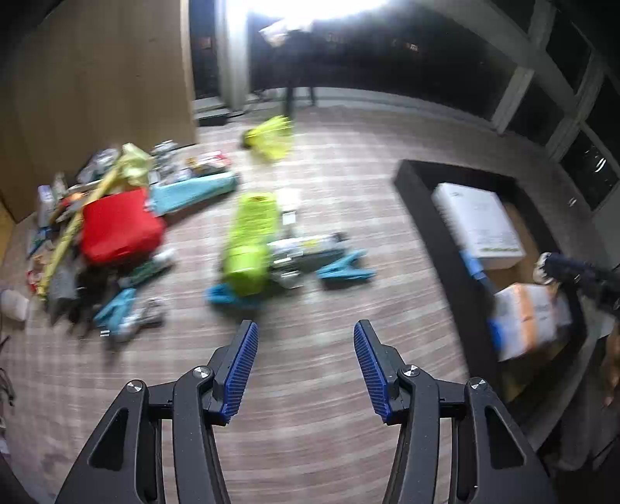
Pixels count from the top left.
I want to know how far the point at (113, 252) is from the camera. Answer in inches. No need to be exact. Looks like 7 in.
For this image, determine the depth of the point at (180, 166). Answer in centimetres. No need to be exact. I'd say 31 cm.
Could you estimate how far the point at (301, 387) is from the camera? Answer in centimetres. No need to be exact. Looks like 19 cm.
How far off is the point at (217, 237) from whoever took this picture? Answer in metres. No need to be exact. Somewhere near 0.25 m.
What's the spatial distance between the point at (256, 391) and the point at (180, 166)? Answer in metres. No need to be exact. ~0.33 m
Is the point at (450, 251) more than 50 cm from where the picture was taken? Nope.
